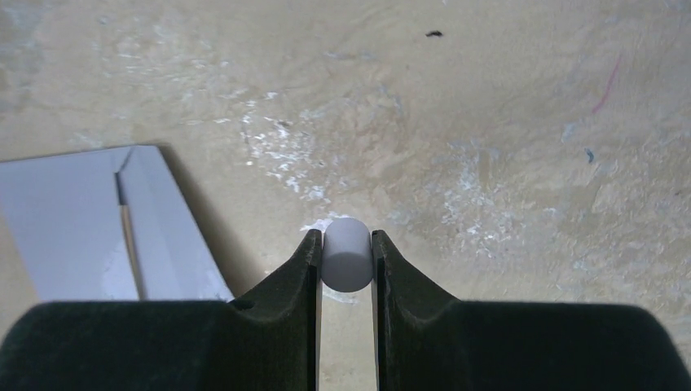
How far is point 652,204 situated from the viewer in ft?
0.602

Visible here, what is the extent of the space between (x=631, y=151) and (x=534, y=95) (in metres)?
0.058

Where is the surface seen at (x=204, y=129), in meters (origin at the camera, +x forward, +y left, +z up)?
(0.202, 0.085, 0.040)

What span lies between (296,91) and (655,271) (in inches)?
8.68

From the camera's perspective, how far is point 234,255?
0.223 meters

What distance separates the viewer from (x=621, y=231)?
0.189 meters

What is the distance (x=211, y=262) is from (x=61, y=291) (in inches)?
5.11

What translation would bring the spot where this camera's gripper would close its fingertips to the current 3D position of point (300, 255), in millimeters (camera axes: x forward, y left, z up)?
(-26, 16, 7)

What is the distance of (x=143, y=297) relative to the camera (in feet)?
0.776

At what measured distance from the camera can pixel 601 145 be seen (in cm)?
17.8

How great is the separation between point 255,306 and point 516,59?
16.7 cm

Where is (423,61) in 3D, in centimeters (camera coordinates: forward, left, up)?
(17.8, -3.6, 7.0)

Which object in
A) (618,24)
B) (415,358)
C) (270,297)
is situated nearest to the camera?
(415,358)

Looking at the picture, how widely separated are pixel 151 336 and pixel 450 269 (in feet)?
0.633

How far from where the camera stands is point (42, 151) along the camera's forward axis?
0.720 ft

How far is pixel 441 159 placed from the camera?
19.0cm

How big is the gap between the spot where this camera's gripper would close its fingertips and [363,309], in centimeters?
8.6

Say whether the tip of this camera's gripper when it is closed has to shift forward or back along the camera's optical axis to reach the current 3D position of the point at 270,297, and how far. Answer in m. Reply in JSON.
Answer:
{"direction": "back", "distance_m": 0.064}

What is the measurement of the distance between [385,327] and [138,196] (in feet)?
0.618

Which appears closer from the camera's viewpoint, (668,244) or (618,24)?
(618,24)

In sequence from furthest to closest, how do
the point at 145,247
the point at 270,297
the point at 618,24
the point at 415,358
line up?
the point at 145,247 → the point at 618,24 → the point at 270,297 → the point at 415,358

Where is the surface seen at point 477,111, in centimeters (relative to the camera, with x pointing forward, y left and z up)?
(18.1, -6.4, 4.6)

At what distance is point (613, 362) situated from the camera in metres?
0.031

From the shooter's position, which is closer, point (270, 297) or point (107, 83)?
point (270, 297)

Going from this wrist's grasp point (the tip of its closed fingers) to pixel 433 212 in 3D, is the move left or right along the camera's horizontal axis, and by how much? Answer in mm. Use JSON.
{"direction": "right", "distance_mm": 47}

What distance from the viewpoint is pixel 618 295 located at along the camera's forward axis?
19.9 centimetres
